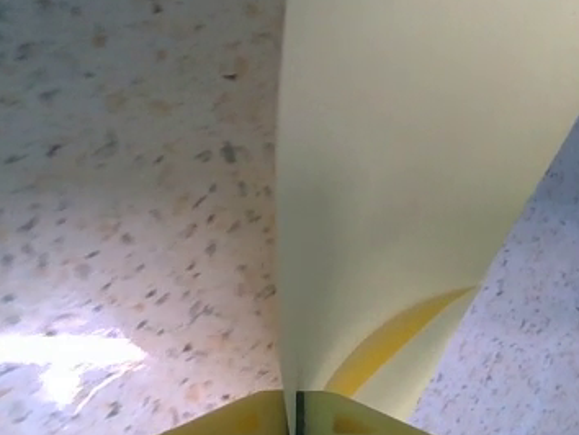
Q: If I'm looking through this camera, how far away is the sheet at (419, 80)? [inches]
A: 6.1 inches
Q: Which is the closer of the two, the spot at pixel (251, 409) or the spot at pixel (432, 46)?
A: The spot at pixel (251, 409)
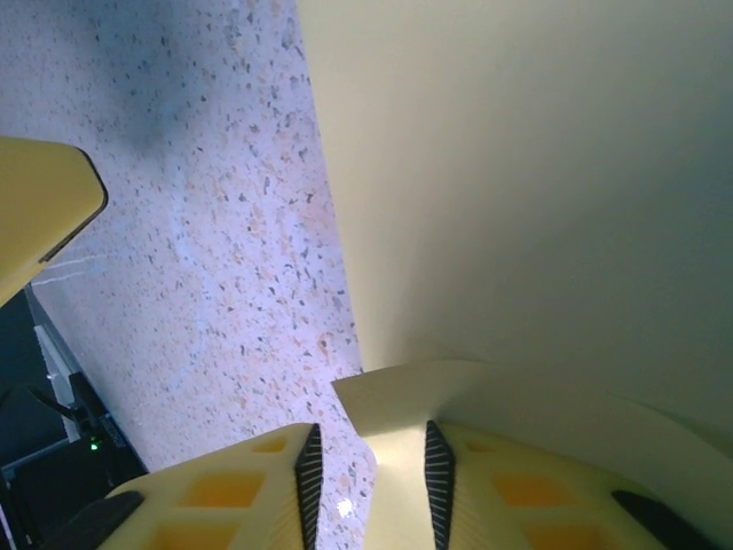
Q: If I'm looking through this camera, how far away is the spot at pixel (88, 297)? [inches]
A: 12.0 inches
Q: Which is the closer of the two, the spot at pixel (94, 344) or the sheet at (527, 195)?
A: The sheet at (527, 195)
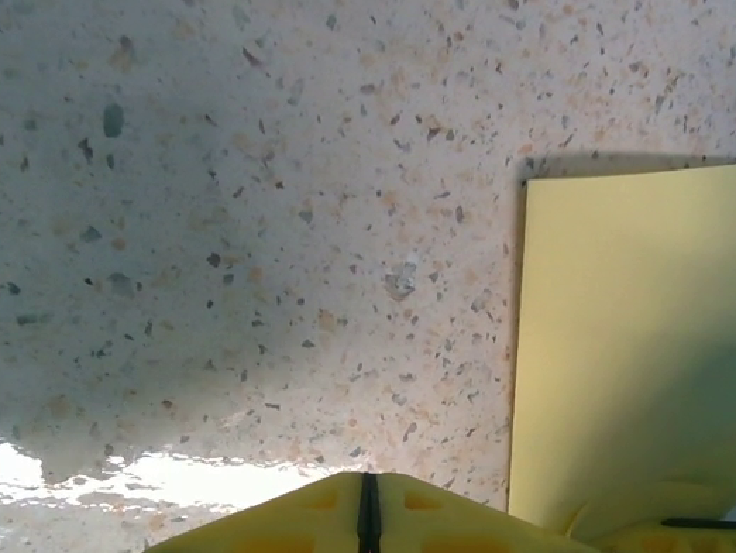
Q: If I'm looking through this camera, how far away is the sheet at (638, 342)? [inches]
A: 6.0 inches
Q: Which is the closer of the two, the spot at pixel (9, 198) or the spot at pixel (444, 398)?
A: The spot at pixel (9, 198)
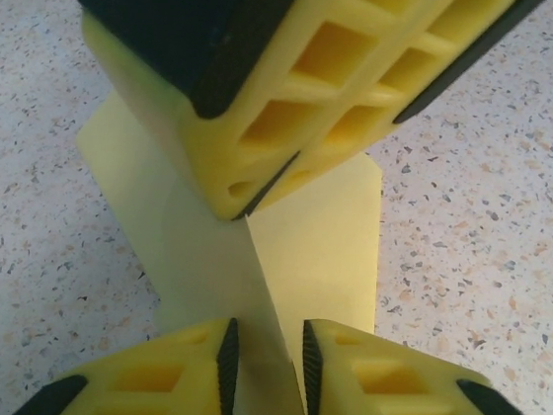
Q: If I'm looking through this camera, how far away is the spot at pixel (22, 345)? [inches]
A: 5.0 inches
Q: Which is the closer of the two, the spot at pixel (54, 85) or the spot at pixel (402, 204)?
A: The spot at pixel (402, 204)
